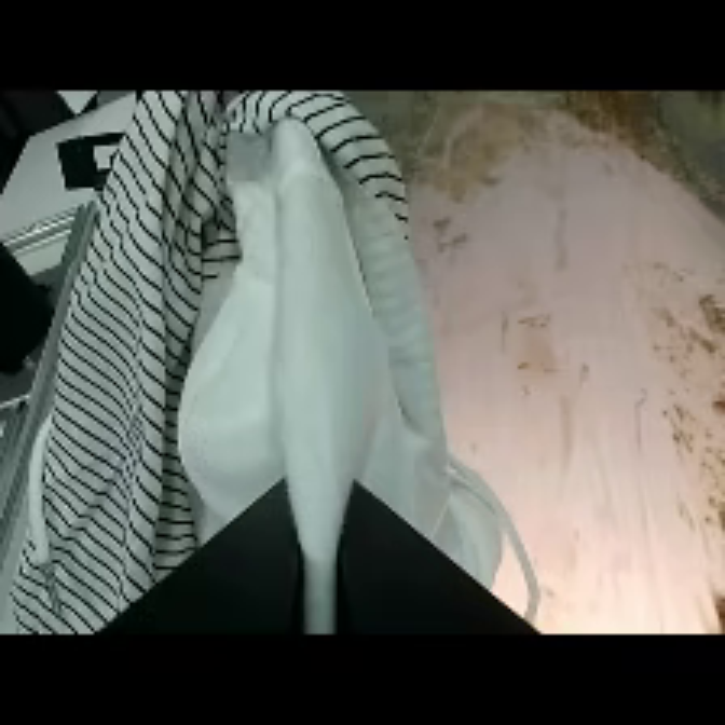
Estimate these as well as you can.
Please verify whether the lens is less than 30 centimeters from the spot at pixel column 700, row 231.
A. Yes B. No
B
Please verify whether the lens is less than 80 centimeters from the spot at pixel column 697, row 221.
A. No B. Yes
B
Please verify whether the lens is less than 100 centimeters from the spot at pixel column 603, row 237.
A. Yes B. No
A
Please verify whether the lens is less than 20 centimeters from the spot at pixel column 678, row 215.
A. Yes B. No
B
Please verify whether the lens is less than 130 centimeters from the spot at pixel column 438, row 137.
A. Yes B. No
A
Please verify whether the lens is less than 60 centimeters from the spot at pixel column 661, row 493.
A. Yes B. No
A
